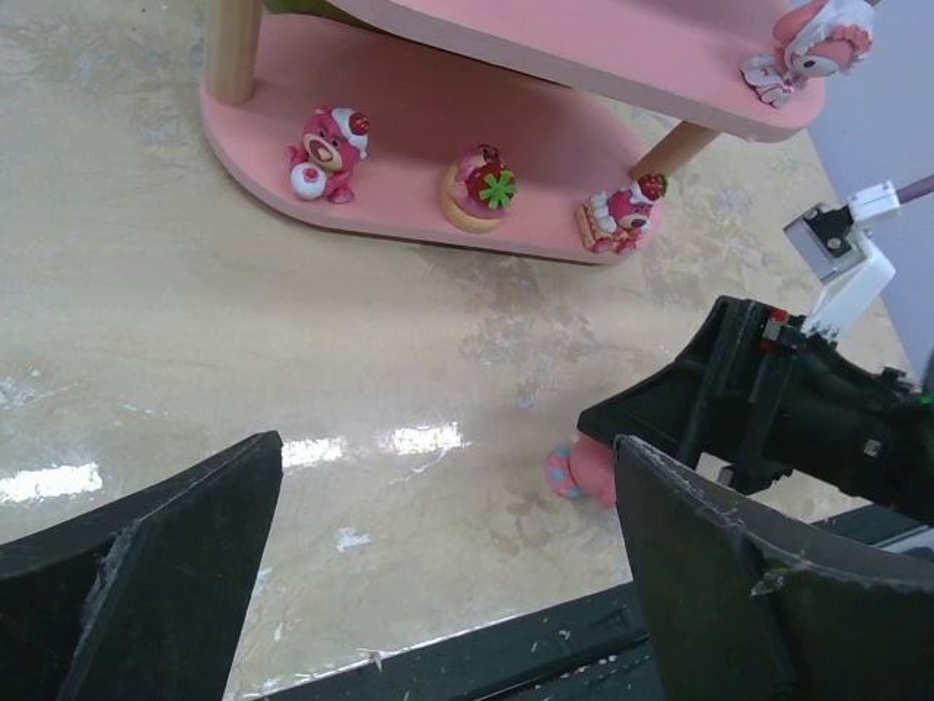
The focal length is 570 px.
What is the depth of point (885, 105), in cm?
74.5
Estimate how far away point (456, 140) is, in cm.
45.0
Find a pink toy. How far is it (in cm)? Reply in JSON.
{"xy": [615, 222], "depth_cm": 44.6}
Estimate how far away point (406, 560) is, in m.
0.350
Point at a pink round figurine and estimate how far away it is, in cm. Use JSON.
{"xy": [336, 135], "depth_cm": 33.6}
